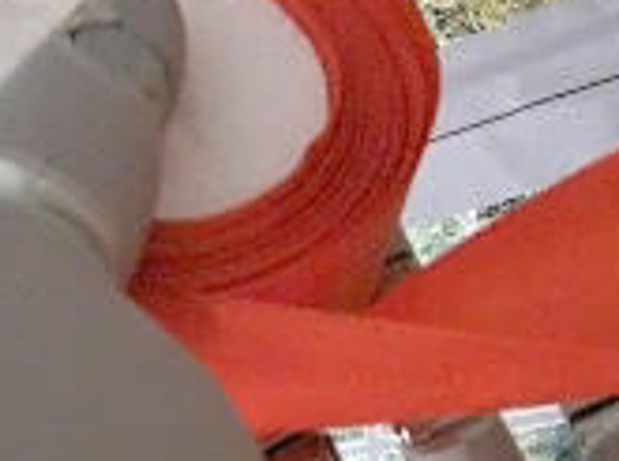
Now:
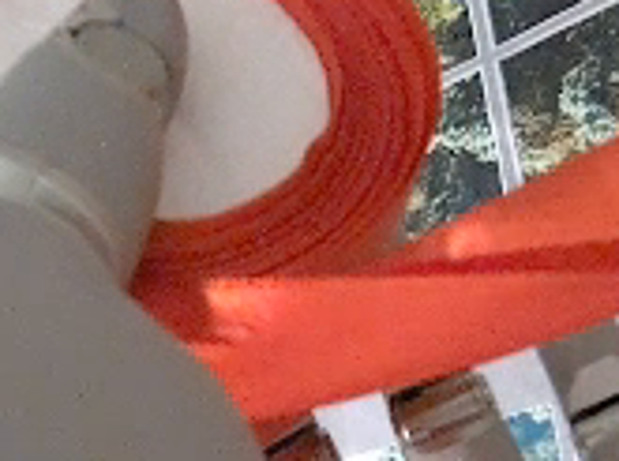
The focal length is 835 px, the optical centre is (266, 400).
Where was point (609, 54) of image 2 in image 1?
out of view
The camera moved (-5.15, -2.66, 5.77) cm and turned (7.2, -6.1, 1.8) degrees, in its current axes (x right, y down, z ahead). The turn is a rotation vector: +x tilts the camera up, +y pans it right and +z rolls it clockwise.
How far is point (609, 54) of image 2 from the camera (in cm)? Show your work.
Same point in image 1: out of view, so can't triangulate
Depth by eye ≈ 48.5 cm
